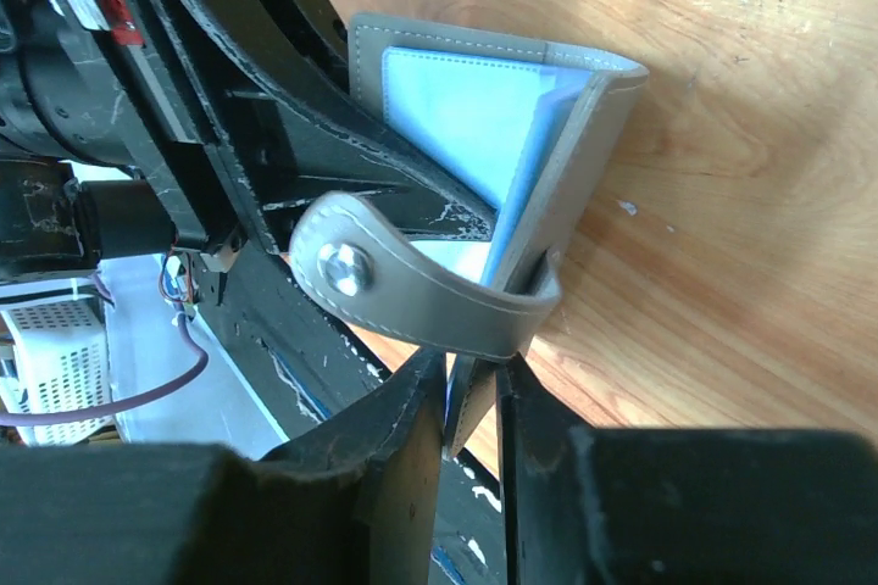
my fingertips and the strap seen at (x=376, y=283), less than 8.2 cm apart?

yes

